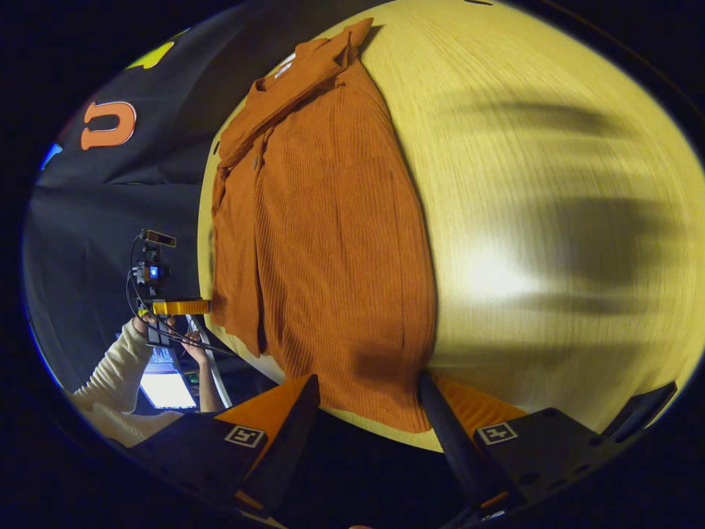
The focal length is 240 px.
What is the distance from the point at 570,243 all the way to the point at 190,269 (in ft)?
4.535

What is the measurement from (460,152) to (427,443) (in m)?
0.247

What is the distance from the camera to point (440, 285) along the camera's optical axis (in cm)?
13.3

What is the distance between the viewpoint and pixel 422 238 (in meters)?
0.136

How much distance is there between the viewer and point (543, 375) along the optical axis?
85 millimetres

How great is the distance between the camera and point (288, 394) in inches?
4.38

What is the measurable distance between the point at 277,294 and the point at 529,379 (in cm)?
23.0

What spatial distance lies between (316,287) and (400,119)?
6.73 inches

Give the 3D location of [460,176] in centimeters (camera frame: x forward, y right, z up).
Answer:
(12.2, 6.3, 6.0)

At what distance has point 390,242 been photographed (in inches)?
5.88

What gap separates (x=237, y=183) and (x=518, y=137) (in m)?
0.394

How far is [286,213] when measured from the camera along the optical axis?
0.227 metres

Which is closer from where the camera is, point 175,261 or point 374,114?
point 374,114

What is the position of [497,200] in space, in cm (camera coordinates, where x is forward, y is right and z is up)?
(10.7, 7.8, 4.0)

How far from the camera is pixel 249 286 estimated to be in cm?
29.1

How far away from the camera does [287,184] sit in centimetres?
22.7

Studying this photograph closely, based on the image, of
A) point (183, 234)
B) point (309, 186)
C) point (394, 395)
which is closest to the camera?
point (394, 395)

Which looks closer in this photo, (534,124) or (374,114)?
(534,124)

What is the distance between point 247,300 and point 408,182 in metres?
0.265

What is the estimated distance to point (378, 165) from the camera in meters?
0.155

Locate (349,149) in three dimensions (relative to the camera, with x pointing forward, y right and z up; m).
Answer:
(0.174, -0.004, 0.107)

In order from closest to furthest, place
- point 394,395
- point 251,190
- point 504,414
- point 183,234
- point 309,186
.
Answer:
point 504,414 < point 394,395 < point 309,186 < point 251,190 < point 183,234
